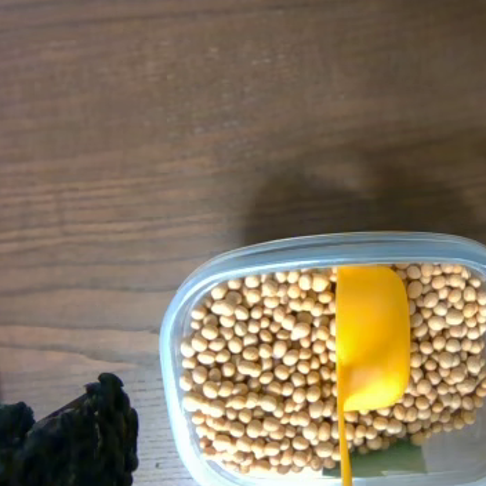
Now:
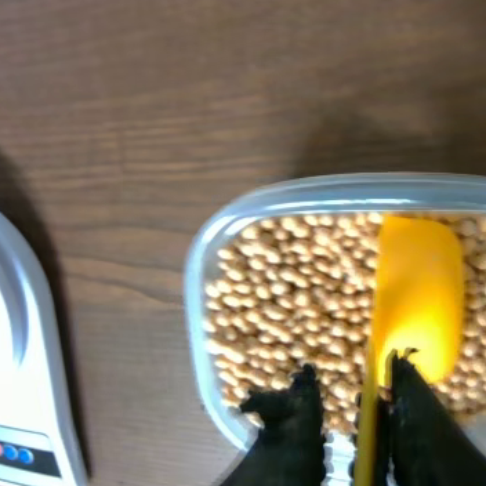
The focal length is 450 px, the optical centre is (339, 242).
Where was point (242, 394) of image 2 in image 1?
[220, 447]
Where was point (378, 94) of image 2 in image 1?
[321, 155]
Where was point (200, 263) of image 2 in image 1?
[174, 325]
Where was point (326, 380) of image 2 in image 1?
[295, 422]
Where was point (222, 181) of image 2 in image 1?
[172, 238]
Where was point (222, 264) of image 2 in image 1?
[195, 324]
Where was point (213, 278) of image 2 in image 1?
[187, 338]
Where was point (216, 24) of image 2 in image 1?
[160, 90]
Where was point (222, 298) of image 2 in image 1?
[197, 357]
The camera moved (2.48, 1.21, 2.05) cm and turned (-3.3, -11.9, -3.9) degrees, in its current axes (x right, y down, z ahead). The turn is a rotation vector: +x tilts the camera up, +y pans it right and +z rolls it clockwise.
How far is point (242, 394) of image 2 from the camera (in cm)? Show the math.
In image 1: (220, 447)
Lens distortion: small
With the camera's turn undone = (220, 447) rotated by (3.3, 11.9, 3.9) degrees = (306, 405)
Parallax in x = 306 - 242 = 64 px
Pixels from centre = 306 - 339 = -33 px
Depth = (focal length × move right - pixels from centre × move ahead) / parallax = (450 × 2.48 - (-33) × 2.05) / 64 = (1116 - (-67.65)) / 64 = 1183.65 / 64 = 18.5 cm
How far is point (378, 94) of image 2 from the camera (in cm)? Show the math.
In image 1: (321, 155)
Lens distortion: small
With the camera's turn undone = (321, 155) rotated by (3.3, 11.9, 3.9) degrees = (423, 128)
Parallax in x = 423 - 378 = 45 px
Pixels from centre = 423 - 339 = 84 px
Depth = (focal length × move right - pixels from centre × move ahead) / parallax = (450 × 2.48 - 84 × 2.05) / 45 = (1116 - 172.2) / 45 = 943.8 / 45 = 21.0 cm
